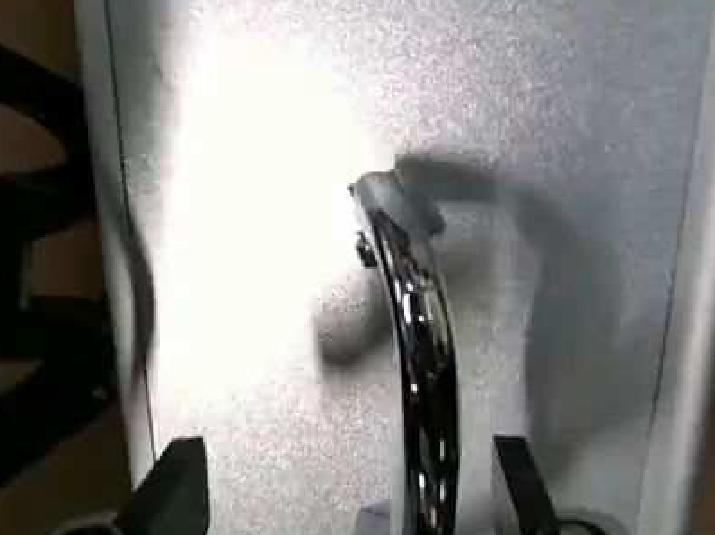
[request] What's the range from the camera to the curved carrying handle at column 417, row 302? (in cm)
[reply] 14.1
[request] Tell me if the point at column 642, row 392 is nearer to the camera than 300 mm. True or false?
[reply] True
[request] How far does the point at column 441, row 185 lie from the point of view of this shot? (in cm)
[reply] 16.9
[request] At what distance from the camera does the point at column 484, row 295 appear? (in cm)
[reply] 17.6
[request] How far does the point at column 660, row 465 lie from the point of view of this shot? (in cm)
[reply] 18.5
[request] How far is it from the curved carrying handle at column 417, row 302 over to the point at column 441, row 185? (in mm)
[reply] 39
